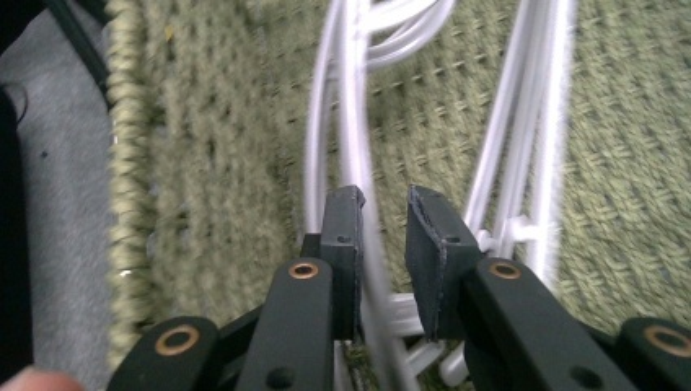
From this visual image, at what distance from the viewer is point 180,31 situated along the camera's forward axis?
0.394 feet

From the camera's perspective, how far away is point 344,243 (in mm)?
78

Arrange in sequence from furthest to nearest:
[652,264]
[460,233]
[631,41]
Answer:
[631,41]
[652,264]
[460,233]

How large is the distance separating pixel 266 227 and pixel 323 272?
96 mm

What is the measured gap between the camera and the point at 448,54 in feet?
0.659

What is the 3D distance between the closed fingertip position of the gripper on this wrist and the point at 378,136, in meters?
0.092

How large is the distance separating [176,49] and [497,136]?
5.91 inches

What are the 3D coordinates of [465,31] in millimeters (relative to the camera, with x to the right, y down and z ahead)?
(68, -94, 202)

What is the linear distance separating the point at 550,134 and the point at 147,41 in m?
0.177

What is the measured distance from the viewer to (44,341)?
89.1cm

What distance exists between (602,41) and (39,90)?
4.778 ft

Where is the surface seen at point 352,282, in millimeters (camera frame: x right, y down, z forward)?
(1, 19, 76)

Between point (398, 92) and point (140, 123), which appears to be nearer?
point (140, 123)

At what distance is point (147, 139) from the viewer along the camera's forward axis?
0.091 meters

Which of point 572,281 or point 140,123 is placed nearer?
point 140,123

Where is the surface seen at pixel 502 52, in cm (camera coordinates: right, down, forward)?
(8.7, -7.9, 19.6)

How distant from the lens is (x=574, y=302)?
16.0 cm

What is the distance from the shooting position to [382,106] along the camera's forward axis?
200 mm

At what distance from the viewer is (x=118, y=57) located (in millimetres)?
86

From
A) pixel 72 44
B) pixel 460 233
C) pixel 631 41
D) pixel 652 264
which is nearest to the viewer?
pixel 460 233

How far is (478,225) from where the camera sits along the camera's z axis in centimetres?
17.4

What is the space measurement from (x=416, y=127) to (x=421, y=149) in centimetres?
1.3

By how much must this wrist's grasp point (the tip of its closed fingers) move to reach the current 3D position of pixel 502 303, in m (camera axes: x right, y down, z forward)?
(0.018, 0.012, -0.052)

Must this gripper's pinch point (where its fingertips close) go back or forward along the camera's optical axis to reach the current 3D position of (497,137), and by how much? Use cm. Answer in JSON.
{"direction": "forward", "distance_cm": 6.8}

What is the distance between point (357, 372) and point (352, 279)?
11.3 centimetres

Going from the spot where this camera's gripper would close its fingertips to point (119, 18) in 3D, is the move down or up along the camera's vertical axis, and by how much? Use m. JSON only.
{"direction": "up", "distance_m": 0.053}

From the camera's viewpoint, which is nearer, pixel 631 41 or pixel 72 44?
pixel 631 41
